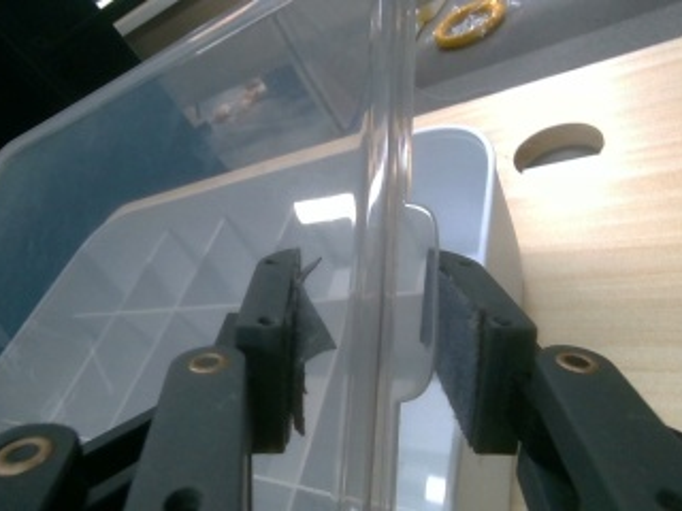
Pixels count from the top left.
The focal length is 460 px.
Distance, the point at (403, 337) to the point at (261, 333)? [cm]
3.1 cm

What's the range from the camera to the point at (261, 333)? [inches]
2.8 in

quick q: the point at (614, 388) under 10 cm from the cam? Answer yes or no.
Yes

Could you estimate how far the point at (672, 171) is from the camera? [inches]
9.4 in

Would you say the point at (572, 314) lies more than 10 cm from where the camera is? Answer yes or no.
Yes

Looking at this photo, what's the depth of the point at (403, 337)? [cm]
9.1 cm

